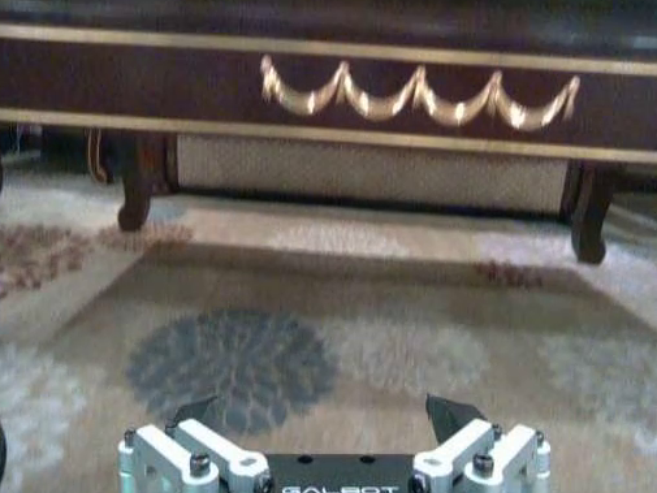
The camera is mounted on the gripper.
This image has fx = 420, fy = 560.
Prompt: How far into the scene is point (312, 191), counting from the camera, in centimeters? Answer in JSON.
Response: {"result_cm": 186.9}

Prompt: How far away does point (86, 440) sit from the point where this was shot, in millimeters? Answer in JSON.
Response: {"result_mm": 542}

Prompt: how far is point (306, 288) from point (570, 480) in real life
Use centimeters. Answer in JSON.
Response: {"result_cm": 63.2}

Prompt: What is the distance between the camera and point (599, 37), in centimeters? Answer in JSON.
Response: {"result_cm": 61.0}

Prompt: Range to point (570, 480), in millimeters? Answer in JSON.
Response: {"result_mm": 557}

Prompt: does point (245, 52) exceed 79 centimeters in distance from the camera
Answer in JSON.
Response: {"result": false}

